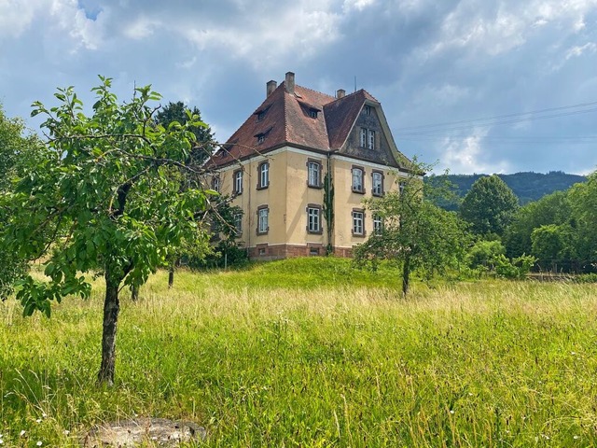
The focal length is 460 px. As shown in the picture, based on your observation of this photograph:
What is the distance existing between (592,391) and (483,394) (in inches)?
42.7

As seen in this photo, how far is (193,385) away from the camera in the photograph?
17.0ft

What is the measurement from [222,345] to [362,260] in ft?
37.4

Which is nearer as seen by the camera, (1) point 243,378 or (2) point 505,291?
(1) point 243,378

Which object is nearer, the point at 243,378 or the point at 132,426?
the point at 132,426

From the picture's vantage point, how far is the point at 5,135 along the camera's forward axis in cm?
3170

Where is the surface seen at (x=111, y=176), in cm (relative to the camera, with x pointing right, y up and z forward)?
(-198, 50, 487)

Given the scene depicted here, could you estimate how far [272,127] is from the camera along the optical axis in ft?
110

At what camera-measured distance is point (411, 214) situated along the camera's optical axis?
16.6 m

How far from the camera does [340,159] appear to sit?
110ft

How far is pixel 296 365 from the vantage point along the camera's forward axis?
5.89 meters

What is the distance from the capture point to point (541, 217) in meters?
65.2

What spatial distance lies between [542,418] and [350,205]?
29.8 metres

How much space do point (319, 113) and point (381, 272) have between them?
15.2 meters

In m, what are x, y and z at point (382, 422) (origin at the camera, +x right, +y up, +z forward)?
(0.71, -1.66, 3.85)

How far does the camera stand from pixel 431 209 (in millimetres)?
16531

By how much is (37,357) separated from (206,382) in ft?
8.67

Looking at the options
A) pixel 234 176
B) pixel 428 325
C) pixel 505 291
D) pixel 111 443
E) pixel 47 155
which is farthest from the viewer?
pixel 234 176

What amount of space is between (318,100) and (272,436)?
122 feet

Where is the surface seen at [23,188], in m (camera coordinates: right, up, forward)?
(-2.75, 0.36, 4.60)

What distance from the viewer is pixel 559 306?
31.6 ft

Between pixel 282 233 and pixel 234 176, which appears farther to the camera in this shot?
pixel 234 176

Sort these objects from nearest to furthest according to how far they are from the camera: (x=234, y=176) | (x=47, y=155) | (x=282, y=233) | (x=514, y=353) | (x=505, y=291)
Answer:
(x=47, y=155)
(x=514, y=353)
(x=505, y=291)
(x=282, y=233)
(x=234, y=176)
